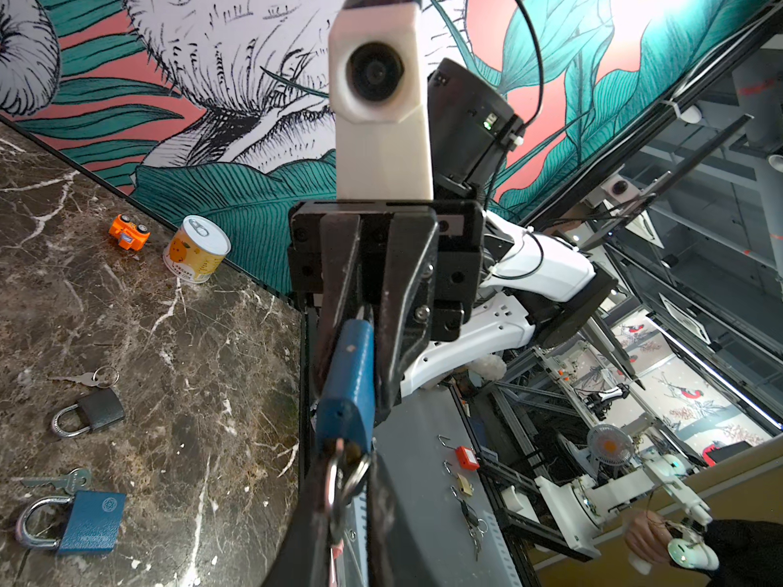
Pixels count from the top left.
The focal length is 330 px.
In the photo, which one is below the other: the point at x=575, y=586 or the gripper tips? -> In the photo, the point at x=575, y=586 is below the gripper tips.
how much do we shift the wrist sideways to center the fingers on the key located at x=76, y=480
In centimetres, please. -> 21.4 cm to the left, approximately.
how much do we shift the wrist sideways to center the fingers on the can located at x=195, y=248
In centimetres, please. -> 20.7 cm to the left, approximately.
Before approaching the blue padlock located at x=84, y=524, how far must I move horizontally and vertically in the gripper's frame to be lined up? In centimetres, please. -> It's 19.0 cm to the left and 16.9 cm down.
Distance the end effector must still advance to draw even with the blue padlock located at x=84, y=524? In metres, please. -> Around 0.083 m forward.
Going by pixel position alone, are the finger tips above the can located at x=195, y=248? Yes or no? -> No.
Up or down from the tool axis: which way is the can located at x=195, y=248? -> In the gripper's own frame, the vertical direction toward the can located at x=195, y=248 is down.
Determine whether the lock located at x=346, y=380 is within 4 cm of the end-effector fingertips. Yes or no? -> yes
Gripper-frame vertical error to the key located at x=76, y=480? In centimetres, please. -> The gripper's vertical error to the key located at x=76, y=480, expressed in its own frame, is 16.3 cm down.
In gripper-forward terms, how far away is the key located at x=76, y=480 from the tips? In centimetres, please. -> Something like 11.1 cm.
